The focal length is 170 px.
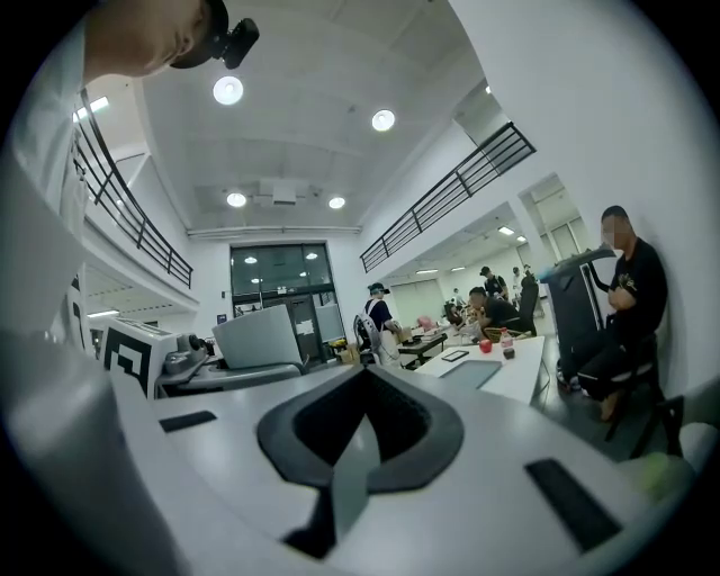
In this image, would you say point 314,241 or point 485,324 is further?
point 314,241

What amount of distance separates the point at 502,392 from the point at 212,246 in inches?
270.34

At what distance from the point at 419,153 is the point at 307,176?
3.255m

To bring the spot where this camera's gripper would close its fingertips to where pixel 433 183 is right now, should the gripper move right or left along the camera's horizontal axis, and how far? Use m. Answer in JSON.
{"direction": "right", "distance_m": 1.726}

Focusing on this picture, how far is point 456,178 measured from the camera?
3064mm

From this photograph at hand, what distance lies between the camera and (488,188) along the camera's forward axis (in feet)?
8.101

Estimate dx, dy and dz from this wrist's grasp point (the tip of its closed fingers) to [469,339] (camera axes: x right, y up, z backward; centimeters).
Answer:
(259.4, -128.4, -356.8)

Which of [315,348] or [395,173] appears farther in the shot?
[315,348]

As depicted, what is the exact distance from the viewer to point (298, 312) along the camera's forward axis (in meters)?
5.417

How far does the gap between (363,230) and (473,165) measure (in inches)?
177.11

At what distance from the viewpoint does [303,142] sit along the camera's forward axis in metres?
3.399

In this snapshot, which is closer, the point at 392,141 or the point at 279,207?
the point at 392,141

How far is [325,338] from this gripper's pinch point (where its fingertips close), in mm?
5933

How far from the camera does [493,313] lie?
5.772ft

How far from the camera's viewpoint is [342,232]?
6.629 meters

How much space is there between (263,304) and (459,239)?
598.2cm

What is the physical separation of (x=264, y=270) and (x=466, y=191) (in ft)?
20.229

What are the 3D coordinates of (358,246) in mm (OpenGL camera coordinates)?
(-237, 1552, -6850)

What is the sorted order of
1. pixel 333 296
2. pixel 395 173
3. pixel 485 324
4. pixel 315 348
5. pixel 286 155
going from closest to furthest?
pixel 485 324 → pixel 286 155 → pixel 395 173 → pixel 315 348 → pixel 333 296

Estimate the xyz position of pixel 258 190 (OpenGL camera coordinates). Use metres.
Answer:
(-3.164, 2.814, -4.214)

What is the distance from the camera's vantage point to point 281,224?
18.220 ft

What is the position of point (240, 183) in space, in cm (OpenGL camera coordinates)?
(-352.2, 287.0, -377.6)

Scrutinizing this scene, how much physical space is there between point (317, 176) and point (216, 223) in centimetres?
378.0

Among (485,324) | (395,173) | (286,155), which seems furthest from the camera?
(395,173)

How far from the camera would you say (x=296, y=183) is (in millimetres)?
4462

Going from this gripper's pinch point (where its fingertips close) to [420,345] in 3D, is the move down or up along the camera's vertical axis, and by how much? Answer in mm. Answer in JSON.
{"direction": "down", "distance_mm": 705}

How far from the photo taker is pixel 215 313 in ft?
13.131
